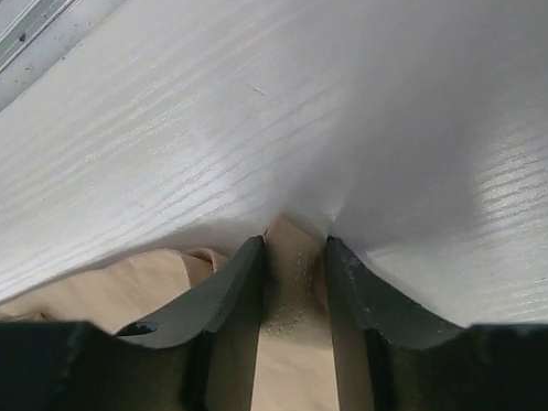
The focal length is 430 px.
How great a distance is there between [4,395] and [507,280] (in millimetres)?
137

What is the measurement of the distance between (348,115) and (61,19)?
4.58 inches

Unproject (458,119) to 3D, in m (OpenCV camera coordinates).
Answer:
(0.050, -0.023, 0.113)

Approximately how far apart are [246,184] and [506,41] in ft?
0.303

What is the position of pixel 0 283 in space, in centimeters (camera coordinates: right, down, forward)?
(-16.7, 4.8, 26.6)

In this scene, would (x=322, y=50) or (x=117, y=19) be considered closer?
(x=322, y=50)

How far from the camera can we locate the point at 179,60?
0.140m

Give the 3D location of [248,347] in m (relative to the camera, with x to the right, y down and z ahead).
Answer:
(-0.006, 0.034, 0.102)

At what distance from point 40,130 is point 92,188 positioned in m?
0.032

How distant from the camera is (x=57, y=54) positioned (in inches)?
6.62

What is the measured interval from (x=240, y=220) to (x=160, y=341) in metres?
0.100

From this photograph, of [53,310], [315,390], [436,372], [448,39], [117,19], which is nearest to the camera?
[436,372]

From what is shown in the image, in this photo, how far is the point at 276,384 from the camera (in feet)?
0.683

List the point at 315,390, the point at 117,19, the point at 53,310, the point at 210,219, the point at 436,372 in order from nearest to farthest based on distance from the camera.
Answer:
the point at 436,372
the point at 117,19
the point at 210,219
the point at 315,390
the point at 53,310

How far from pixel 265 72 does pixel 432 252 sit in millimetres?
79

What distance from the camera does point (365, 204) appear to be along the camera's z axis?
0.138m

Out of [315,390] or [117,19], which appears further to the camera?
[315,390]

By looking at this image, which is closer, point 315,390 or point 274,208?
point 274,208

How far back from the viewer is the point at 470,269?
13.4 cm

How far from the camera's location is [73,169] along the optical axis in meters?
0.188

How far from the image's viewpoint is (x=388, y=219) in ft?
0.450

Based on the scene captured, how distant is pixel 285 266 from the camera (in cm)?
14.9

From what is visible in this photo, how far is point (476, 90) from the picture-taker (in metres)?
0.107
